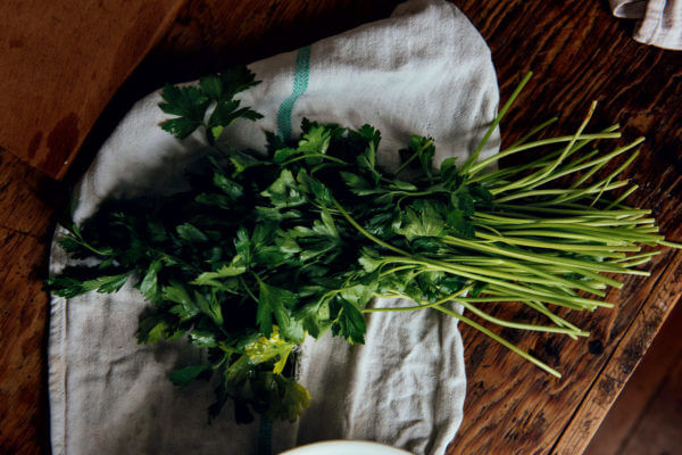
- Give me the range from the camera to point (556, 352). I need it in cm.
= 40.2
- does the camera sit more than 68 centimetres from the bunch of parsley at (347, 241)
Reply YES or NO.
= NO
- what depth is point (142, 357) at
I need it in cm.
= 37.8
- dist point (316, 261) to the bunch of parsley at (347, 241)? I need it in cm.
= 2.2
